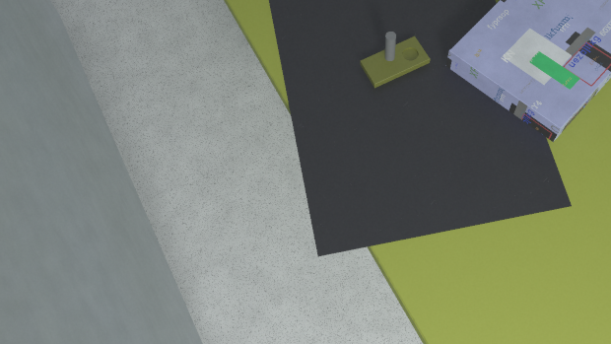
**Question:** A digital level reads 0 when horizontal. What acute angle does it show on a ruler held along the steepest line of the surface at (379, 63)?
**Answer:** 1°

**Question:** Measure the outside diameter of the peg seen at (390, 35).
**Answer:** 1.5cm

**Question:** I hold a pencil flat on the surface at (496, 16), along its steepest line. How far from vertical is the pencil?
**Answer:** 90°

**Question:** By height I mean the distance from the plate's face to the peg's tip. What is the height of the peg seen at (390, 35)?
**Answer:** 5.4cm

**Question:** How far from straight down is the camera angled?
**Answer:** 24°

